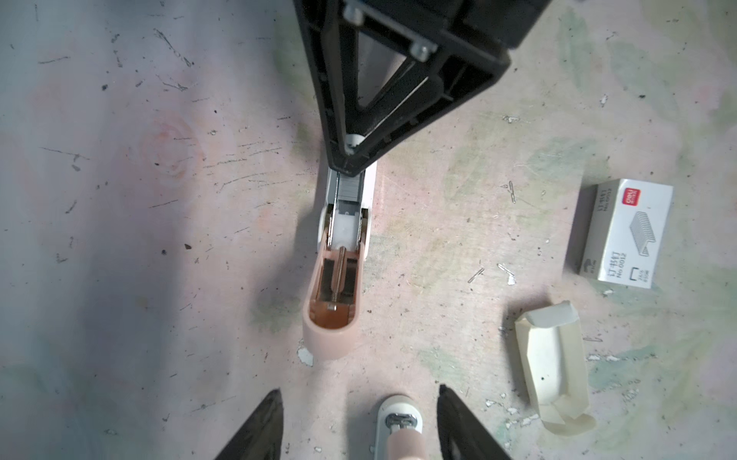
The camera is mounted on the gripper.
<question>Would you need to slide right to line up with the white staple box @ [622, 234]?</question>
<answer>Yes</answer>
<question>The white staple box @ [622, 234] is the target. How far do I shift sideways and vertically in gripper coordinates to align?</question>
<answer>Move 5.9 in right and 1.2 in up.</answer>
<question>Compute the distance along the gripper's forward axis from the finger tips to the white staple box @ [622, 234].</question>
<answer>Around 2.8 in to go.</answer>
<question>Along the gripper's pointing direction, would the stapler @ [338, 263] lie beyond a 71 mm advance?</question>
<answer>No</answer>
